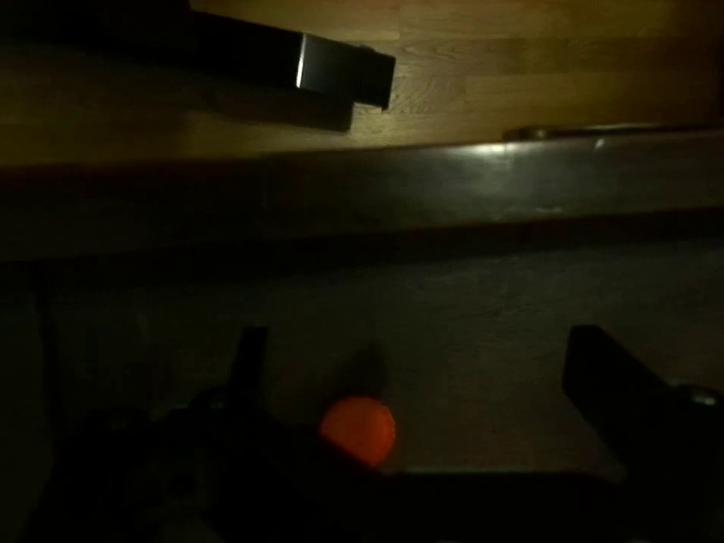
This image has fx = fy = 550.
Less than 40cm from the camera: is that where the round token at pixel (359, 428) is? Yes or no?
yes
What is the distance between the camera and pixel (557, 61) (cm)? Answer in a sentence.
Relative to the camera, pixel (557, 61) sits at a depth of 86.6cm.
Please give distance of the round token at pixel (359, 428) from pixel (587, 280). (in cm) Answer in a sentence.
The round token at pixel (359, 428) and pixel (587, 280) are 12.2cm apart.
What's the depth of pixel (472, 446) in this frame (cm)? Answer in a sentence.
The distance from the camera to pixel (472, 446) is 25.7cm.
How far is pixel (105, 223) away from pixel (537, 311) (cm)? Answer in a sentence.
The 3D distance between pixel (105, 223) and pixel (537, 311) comes to 19.1cm.
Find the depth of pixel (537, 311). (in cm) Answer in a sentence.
The camera is separated from pixel (537, 311) by 25.4cm.
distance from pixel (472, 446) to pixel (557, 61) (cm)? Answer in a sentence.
The straight-line distance between pixel (472, 446) and pixel (557, 61) is 76.7cm.
